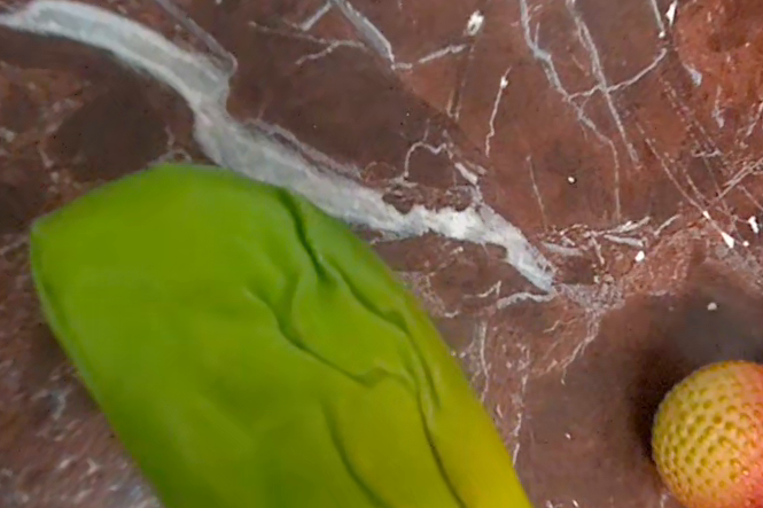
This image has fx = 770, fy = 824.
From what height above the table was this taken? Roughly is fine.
5 inches
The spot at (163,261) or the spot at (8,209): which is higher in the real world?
the spot at (163,261)
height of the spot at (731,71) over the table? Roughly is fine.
0 inches
